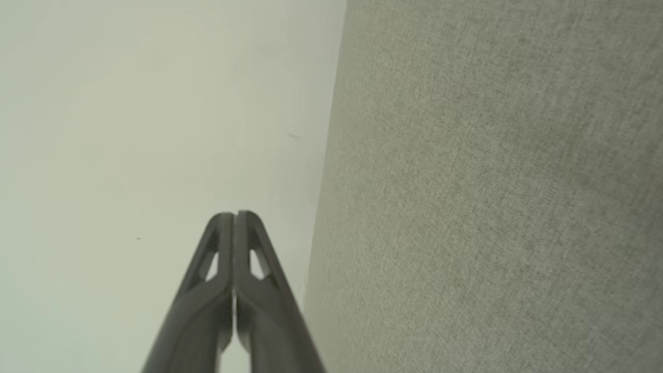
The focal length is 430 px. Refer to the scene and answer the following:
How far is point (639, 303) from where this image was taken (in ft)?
0.488

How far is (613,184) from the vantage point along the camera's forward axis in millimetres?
158

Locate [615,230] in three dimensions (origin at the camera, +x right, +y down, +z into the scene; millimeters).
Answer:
(93, 15, 157)

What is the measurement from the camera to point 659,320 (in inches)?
5.61

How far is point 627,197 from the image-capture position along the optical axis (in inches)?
6.03

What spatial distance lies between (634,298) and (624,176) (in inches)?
1.54

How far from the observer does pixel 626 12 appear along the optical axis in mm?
156

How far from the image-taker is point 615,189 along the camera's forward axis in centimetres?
15.7

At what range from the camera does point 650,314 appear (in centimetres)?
14.5

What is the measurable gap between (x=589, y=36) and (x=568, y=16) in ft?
0.045

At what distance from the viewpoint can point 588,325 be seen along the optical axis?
0.536ft

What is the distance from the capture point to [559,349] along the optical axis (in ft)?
0.572

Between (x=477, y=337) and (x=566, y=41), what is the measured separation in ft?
0.428

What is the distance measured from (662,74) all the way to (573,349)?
97 mm

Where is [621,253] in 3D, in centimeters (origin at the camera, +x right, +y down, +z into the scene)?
(9.4, 2.2, 15.4)

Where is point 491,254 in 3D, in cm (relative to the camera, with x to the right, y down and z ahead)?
(7.1, 3.1, 20.5)

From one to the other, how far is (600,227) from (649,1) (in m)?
0.072

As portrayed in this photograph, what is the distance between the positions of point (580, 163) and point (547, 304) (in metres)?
0.055
